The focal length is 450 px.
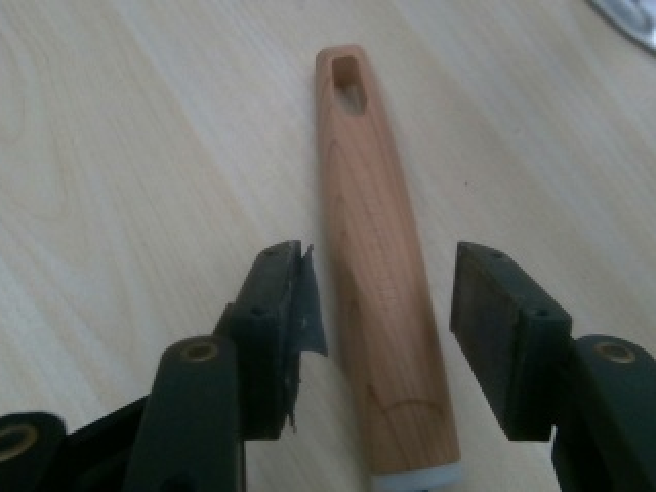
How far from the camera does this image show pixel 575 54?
0.153m

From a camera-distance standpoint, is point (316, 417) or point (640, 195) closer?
point (316, 417)

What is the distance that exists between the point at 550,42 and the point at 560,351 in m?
0.130

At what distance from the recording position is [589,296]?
0.434ft

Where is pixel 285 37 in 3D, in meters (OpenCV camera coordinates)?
(-0.014, -0.070, 0.150)

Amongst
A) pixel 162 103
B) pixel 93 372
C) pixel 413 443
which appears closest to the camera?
pixel 413 443

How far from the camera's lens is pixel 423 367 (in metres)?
0.107

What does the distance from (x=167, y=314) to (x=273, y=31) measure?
98 millimetres

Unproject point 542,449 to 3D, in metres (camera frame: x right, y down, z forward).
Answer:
(0.059, 0.056, 0.121)

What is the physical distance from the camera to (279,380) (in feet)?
0.235

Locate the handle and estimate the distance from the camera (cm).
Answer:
(365,154), 12.6 cm

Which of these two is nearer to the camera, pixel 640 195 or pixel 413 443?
pixel 413 443

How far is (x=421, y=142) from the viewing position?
0.142 metres

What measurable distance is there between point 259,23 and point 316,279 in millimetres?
91

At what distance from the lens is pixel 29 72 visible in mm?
143

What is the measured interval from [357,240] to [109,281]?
0.235 ft

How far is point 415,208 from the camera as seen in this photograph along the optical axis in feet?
0.449

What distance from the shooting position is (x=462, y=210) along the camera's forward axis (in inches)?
5.41
